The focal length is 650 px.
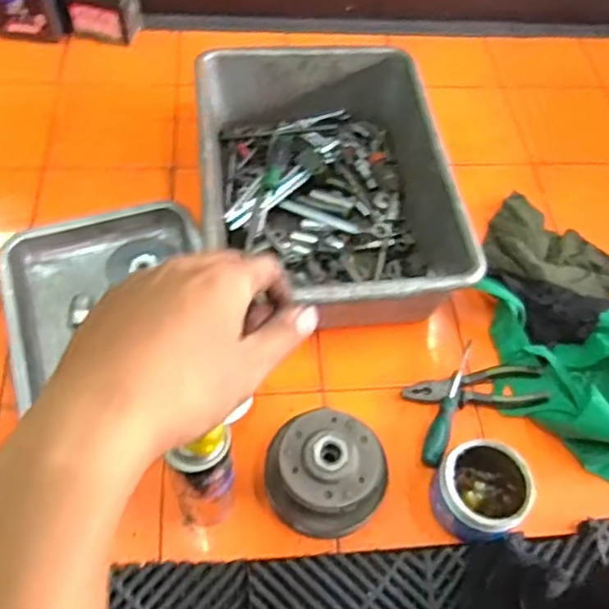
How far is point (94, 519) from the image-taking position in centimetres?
23.1

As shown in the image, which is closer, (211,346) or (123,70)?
(211,346)

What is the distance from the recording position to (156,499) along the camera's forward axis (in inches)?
30.45

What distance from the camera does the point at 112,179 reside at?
1.04m

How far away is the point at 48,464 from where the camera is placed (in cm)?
23.1

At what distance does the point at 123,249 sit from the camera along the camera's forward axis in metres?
0.95

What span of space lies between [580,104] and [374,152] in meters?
0.43

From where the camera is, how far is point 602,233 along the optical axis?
3.431ft

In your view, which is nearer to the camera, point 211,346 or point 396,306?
point 211,346

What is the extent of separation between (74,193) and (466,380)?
65.2 cm

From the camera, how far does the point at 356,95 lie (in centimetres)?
109.0

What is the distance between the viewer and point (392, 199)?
1.01 meters

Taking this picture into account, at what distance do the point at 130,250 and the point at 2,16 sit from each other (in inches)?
21.38

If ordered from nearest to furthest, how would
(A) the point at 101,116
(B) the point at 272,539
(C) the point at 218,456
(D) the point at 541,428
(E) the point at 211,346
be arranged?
(E) the point at 211,346
(C) the point at 218,456
(B) the point at 272,539
(D) the point at 541,428
(A) the point at 101,116

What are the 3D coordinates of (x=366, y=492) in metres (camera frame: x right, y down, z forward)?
(0.069, 0.208, 0.725)

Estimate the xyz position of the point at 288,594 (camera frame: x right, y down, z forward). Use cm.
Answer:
(-1.7, 31.7, 72.3)

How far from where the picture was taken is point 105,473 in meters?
0.23

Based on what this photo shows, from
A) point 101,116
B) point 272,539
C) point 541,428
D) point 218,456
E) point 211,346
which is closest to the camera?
point 211,346

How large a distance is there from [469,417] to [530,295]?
20.6cm

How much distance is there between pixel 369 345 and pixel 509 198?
35.6 cm

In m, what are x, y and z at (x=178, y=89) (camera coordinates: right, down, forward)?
(-0.225, -0.387, 1.161)

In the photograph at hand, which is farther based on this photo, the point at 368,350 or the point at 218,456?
the point at 368,350

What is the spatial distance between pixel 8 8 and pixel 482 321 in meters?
0.95
